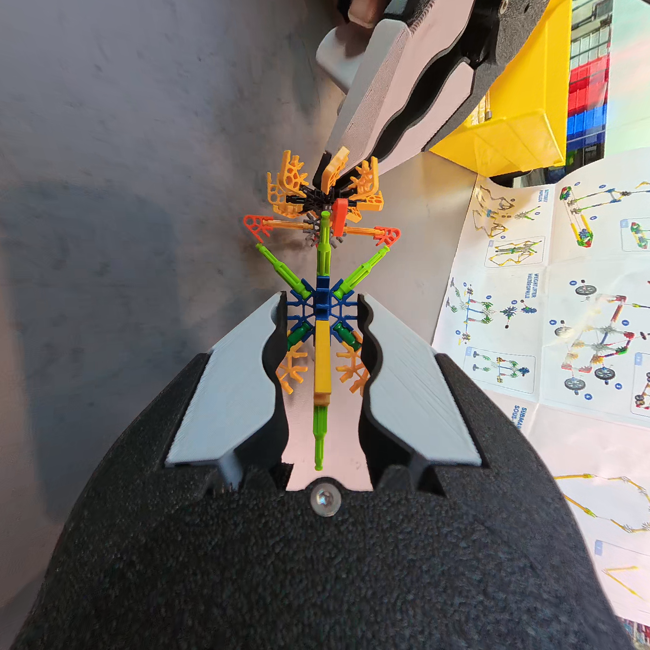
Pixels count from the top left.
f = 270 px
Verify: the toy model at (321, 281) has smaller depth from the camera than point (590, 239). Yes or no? Yes
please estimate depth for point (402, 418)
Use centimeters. It's about 7.2 centimeters away.
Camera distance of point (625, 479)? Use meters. 0.285 meters from the camera.
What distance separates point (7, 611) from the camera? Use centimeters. 8.8 centimeters from the camera.
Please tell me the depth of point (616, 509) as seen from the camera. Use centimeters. It's about 28.3 centimeters away.
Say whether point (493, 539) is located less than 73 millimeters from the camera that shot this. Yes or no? Yes
